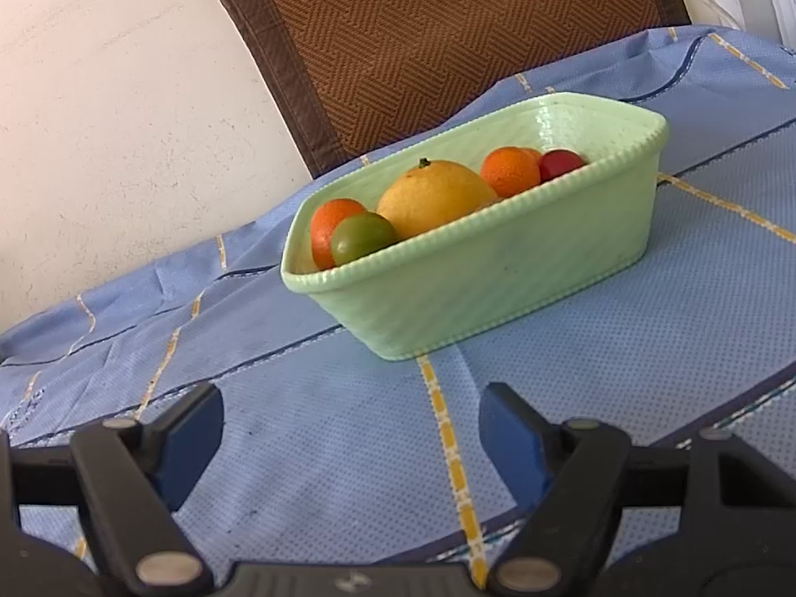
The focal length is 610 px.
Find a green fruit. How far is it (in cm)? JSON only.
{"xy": [364, 233], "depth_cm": 24.6}
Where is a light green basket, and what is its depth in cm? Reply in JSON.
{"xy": [454, 281], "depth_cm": 22.4}
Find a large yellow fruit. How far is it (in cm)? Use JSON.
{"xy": [436, 193], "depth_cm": 25.7}
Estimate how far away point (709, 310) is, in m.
0.185
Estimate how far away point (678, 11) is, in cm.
47.4
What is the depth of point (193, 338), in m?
0.381
